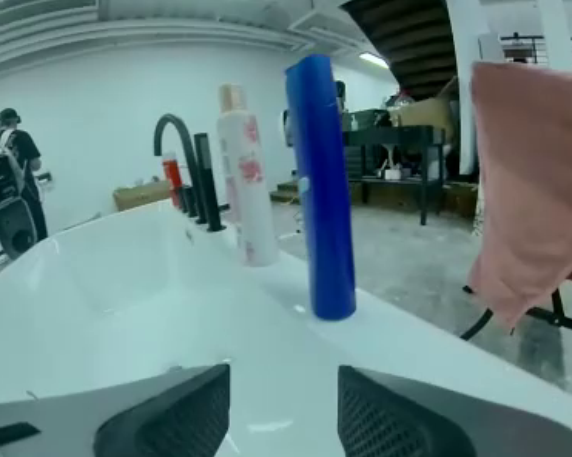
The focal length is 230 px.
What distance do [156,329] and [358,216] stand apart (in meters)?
2.12

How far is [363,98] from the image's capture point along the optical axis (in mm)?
4833

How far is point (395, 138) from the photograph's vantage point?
197.5cm

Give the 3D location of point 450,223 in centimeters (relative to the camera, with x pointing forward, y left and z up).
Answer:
(190.5, -152.4, 7.4)

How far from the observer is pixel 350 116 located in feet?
7.54

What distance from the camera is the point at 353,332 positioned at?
16.4cm

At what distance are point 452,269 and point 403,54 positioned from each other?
3671mm

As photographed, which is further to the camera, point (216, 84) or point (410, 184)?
point (216, 84)

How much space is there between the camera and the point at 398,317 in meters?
0.17

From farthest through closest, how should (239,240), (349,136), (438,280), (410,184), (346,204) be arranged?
(349,136) → (410,184) → (438,280) → (239,240) → (346,204)

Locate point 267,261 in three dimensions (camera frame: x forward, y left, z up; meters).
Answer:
(0.285, 0.023, -0.041)

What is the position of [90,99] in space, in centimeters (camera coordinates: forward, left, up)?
(218.1, 237.9, 163.9)

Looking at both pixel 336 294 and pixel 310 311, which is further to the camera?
pixel 310 311

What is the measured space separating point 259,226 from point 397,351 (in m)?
0.19

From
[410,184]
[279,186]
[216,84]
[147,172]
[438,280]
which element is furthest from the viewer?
[279,186]

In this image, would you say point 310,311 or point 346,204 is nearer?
point 346,204

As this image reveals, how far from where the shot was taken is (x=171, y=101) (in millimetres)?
2820

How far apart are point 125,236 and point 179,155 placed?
236.1cm

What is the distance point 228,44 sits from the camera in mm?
3116

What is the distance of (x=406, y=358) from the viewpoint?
0.13m

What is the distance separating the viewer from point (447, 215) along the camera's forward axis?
6.919 feet

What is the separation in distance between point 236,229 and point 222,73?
151.30 inches

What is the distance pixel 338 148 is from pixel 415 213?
252.2cm
